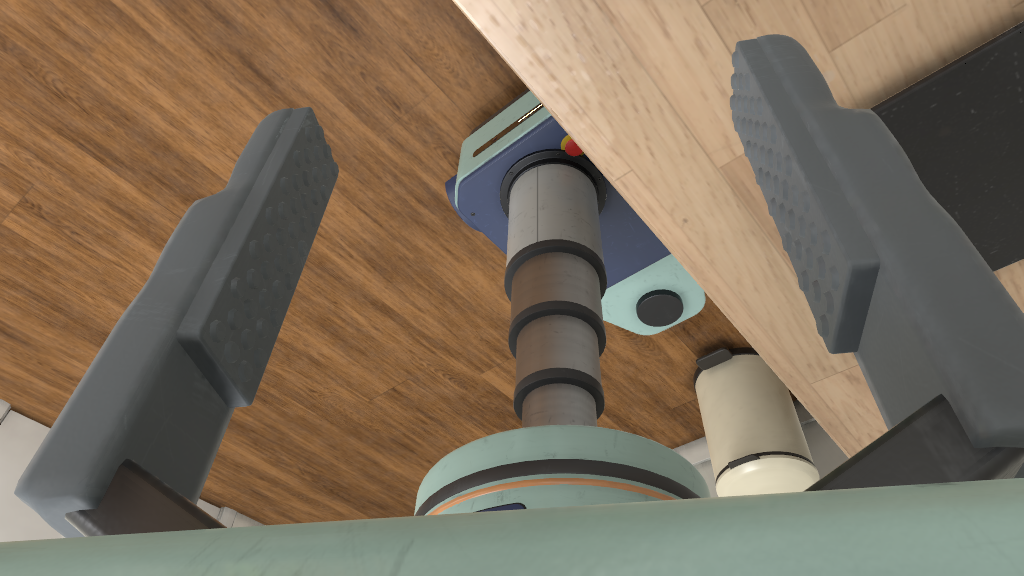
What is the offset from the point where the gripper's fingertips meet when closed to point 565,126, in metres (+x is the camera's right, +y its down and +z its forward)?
(0.031, -0.064, 0.281)

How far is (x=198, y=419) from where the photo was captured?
0.090 m

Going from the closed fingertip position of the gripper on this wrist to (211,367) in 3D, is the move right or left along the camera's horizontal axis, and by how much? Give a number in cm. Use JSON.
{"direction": "left", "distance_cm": 4.2}

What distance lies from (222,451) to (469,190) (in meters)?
1.577

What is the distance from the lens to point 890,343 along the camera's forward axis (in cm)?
7.5

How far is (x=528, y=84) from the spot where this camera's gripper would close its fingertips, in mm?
276

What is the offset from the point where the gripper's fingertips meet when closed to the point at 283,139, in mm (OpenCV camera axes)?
(-43, 8, -9)

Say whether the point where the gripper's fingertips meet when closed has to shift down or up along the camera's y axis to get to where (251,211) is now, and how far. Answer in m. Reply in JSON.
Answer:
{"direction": "down", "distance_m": 0.022}

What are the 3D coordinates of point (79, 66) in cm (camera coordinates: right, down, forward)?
(-87.4, -44.7, 136.5)

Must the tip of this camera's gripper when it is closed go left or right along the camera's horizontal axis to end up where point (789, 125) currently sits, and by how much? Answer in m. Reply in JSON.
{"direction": "right", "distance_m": 0.038}

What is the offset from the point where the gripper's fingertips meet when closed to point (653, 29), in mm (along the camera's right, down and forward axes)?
(76, -107, 239)

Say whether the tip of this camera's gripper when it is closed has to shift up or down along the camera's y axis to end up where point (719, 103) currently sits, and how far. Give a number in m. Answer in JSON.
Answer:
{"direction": "up", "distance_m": 0.074}

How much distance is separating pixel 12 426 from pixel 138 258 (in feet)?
3.029

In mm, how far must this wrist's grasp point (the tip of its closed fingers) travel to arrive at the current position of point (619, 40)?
271

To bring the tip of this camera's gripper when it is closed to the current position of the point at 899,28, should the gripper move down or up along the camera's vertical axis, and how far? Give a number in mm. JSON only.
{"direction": "up", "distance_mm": 106}

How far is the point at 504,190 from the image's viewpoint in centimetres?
124.5

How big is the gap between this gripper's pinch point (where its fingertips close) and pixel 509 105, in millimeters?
1241

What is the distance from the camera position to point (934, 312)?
0.221 feet

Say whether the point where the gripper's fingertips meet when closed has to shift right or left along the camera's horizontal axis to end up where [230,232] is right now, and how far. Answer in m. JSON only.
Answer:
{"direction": "left", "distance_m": 0.044}

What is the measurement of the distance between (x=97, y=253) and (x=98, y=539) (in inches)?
76.73
